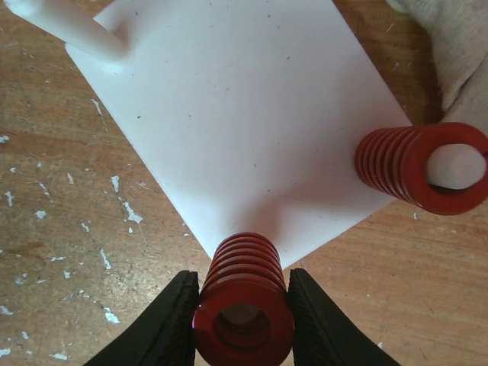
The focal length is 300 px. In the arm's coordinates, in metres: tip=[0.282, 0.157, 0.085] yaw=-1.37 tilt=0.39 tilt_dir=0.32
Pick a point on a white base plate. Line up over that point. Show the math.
White base plate: at (229, 114)
Where the gripper would land: (244, 283)
Error right in the image ≈ -0.010 m
Error up in the image ≈ 0.061 m
Image right, in the arm's axes = (cos(yaw), sin(yaw)) = (cos(-1.37), sin(-1.37)) = (0.199, -0.980)
Image up, in the arm's axes = (-sin(yaw), cos(yaw)) = (0.980, 0.199)
Move = error right · image right + error up · image up = -0.010 · (0.199, -0.980) + 0.061 · (0.980, 0.199) = (0.058, 0.022) m
New position = tip + move = (0.282, 0.157) + (0.058, 0.022) = (0.340, 0.179) m
Length of the move = √(0.058² + 0.022²) = 0.062 m
Lined up already (within 0.02 m)? 0.062 ≥ 0.02, so no
